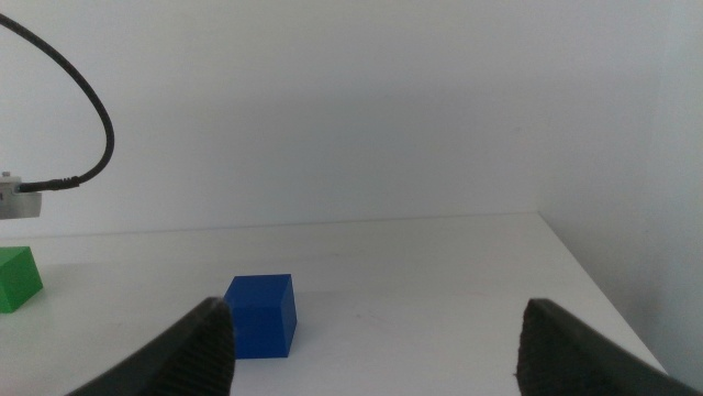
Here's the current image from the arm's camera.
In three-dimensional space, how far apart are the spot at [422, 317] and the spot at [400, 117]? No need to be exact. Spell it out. eleven inches
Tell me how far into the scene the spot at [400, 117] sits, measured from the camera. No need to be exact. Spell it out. twenty-five inches
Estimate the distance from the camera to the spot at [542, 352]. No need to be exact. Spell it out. four inches
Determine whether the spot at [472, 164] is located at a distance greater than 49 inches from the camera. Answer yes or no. no
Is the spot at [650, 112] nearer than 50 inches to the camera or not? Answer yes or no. yes
